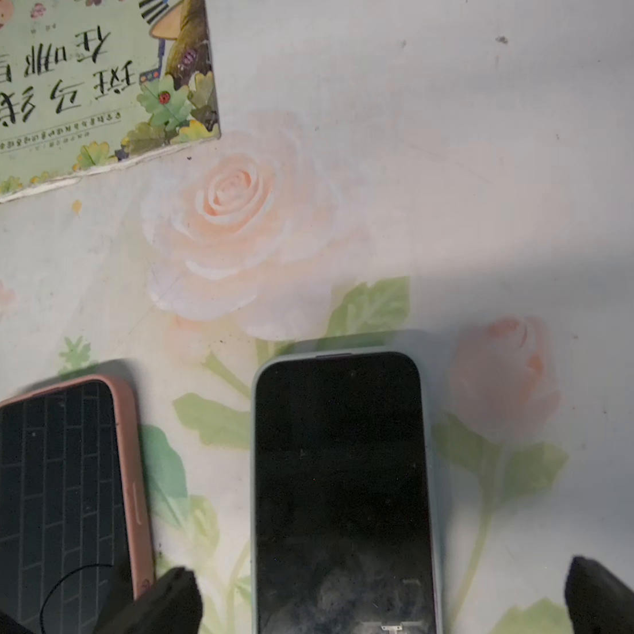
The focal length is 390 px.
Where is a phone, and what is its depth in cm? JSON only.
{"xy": [346, 571], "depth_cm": 15.1}
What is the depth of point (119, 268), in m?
0.200
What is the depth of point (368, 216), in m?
0.181
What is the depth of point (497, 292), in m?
0.165
